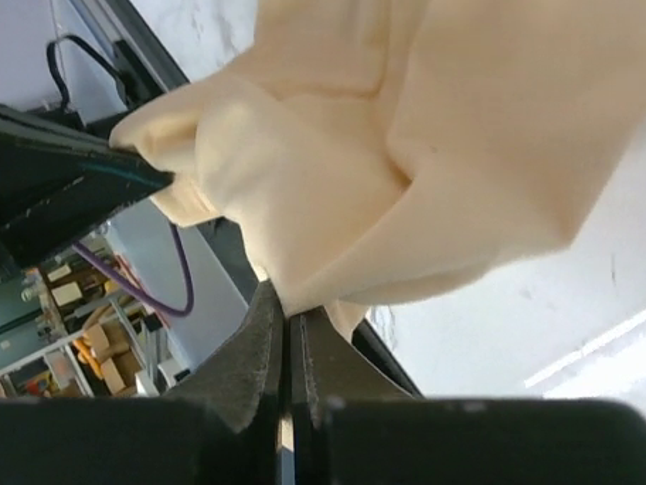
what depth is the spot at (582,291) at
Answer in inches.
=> 8
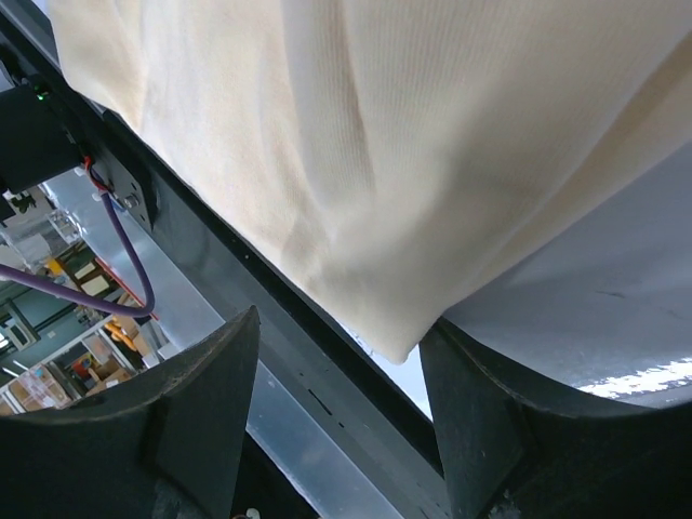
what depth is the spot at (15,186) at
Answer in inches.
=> 11
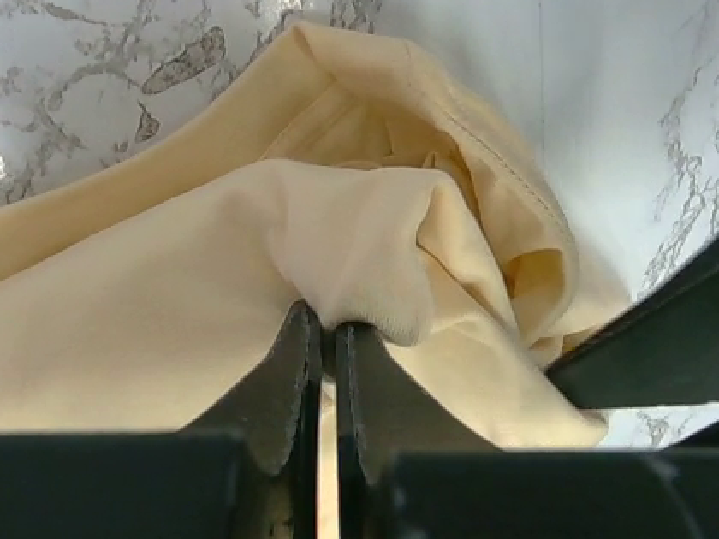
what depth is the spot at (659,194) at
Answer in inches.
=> 11
